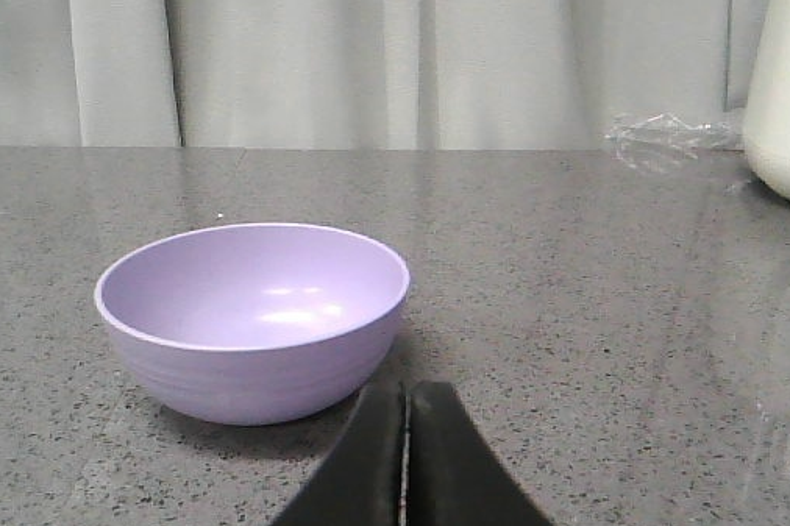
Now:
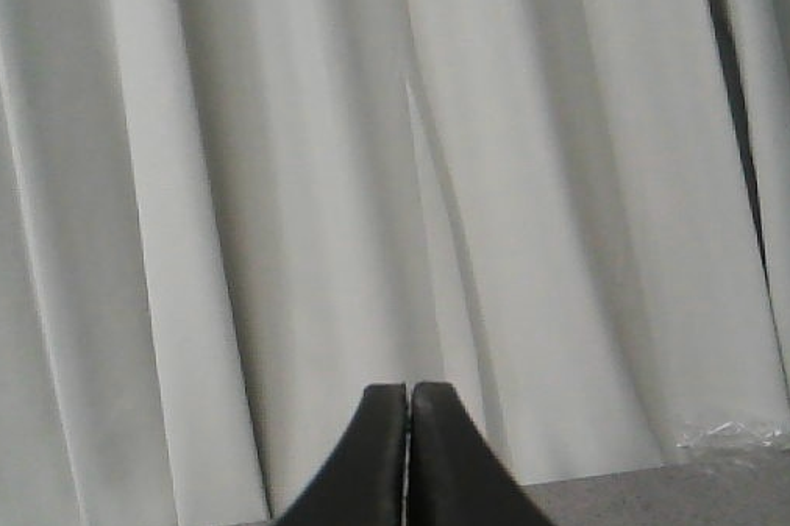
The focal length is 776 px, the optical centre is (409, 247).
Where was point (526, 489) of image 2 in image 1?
[451, 153]
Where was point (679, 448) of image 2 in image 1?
[607, 139]
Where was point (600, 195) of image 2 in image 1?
out of view
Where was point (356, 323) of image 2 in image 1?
out of view
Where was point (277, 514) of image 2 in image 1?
[189, 146]
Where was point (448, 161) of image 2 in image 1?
out of view
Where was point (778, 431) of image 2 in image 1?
[708, 125]
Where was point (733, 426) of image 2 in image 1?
[664, 122]
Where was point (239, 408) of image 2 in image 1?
[157, 17]
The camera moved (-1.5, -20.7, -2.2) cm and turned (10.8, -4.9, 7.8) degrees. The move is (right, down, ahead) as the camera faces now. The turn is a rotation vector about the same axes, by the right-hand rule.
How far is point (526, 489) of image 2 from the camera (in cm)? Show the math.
Match in image 1: (451, 153)
Lens distortion: small
Without the rotation = (451, 153) rotated by (-10.8, 4.9, -7.8) degrees = (514, 290)
Shift in y = 290 - 489 = -199 px
Pixels from centre = 290 - 247 = 43 px
Depth = (focal length * move down - pixels from centre * move ahead) / shift = (776 * (-20.7) - 43 * (-2.2)) / (-199) = (-16063.2 - (-94.6)) / (-199) = -15968.6 / (-199) = 80.2 cm
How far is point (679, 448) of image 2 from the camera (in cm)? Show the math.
Match in image 1: (607, 139)
Lens distortion: small
Without the rotation = (607, 139) rotated by (-10.8, 4.9, -7.8) degrees = (670, 254)
Shift in y = 254 - 448 = -194 px
Pixels from centre = 254 - 247 = 7 px
Depth = (focal length * move down - pixels from centre * move ahead) / shift = (776 * (-20.7) - 7 * (-2.2)) / (-194) = (-16063.2 - (-15.4)) / (-194) = -16047.8 / (-194) = 82.7 cm
